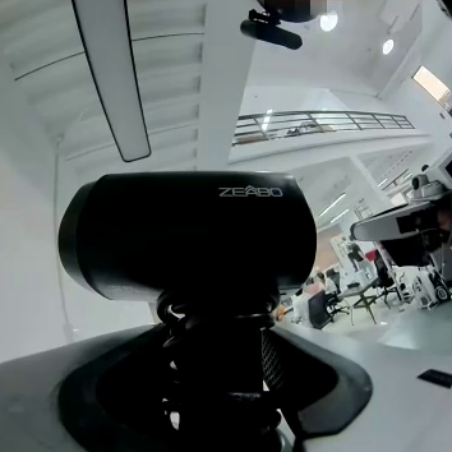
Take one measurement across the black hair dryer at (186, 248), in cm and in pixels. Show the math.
Real size ≈ 7.2 cm
Opposite edges: (183, 300), (191, 172)
Size in pixels = sqrt((191 - 183)^2 + (300 - 172)^2) = 128 px
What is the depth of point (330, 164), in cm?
237.3
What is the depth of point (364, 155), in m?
2.55
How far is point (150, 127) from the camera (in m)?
1.24
